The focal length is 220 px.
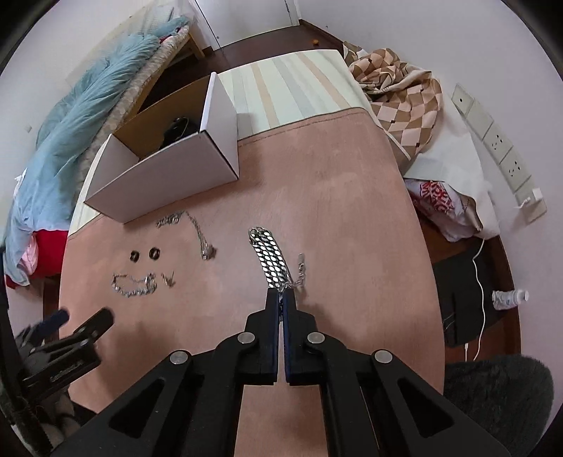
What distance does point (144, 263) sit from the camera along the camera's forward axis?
0.205 meters

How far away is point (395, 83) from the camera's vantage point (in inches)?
19.24

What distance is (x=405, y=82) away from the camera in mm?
444

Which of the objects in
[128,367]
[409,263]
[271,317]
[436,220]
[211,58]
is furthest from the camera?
[211,58]

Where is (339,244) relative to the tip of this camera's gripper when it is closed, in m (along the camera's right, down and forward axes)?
(0.045, -0.033, 0.033)

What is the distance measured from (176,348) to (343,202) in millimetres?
196

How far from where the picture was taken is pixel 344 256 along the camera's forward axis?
0.520 feet

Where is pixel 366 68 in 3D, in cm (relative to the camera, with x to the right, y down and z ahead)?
(27.3, -54.3, 48.6)

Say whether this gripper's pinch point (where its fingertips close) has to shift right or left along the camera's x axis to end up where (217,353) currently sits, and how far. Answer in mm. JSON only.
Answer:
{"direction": "left", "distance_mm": 23}

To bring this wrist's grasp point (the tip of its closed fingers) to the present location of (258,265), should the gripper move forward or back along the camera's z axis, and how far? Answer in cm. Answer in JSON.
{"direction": "forward", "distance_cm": 4.3}

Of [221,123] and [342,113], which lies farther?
[342,113]

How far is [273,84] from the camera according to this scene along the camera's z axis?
0.856 feet

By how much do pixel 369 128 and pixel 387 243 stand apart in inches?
5.02

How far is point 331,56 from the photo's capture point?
27.3 cm

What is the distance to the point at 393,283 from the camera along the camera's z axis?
5.62 inches

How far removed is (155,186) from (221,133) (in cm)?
8.5

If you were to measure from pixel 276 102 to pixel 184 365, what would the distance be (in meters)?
0.286

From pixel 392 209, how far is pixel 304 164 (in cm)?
9.1

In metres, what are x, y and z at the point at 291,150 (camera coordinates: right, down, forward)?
(0.011, -0.088, 0.205)

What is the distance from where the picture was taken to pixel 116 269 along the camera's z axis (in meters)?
0.216

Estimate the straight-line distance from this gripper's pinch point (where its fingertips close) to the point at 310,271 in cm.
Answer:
4.1

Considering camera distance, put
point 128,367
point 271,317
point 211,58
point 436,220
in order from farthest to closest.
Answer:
point 211,58 > point 436,220 > point 128,367 > point 271,317

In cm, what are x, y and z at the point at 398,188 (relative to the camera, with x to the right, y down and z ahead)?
(10.3, -4.4, 16.5)

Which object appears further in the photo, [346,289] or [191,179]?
[191,179]

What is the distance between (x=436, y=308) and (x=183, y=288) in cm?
21.5

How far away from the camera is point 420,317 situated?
0.421ft

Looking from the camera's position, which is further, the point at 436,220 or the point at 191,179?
the point at 436,220
